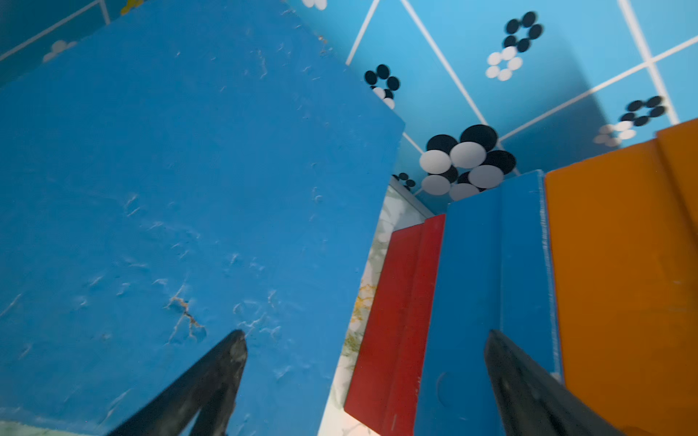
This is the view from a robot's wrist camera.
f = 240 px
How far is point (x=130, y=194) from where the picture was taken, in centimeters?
15.0cm
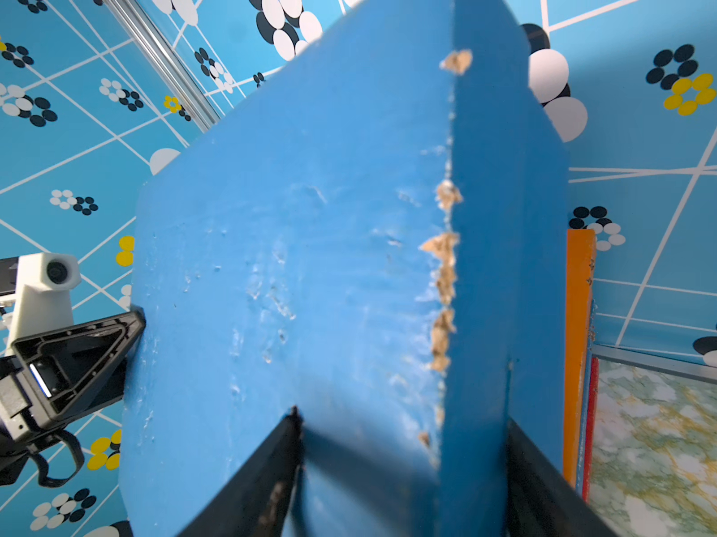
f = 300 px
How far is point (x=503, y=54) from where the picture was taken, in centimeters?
6.6cm
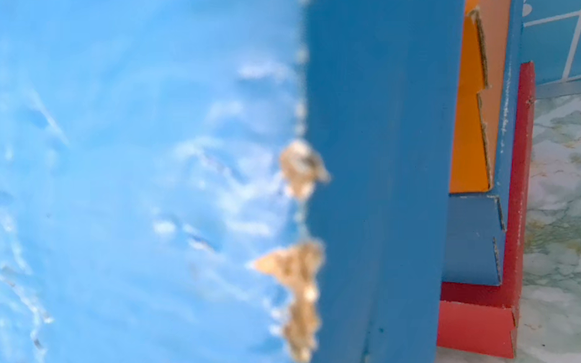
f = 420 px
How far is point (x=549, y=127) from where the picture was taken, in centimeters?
56.4cm
